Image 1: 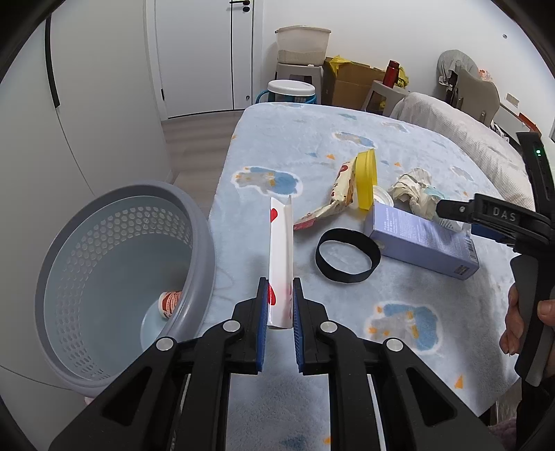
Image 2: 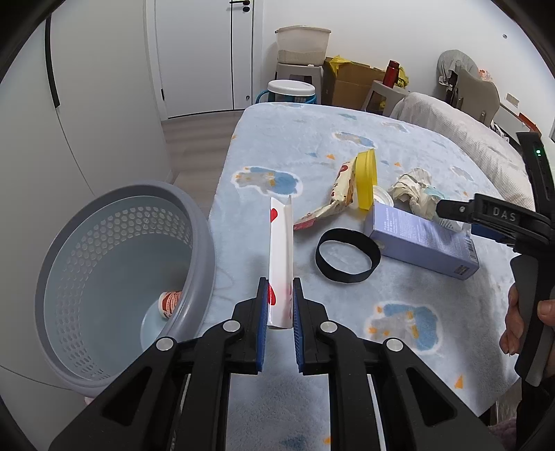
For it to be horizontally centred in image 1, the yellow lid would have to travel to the left.
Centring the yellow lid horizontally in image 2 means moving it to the left.
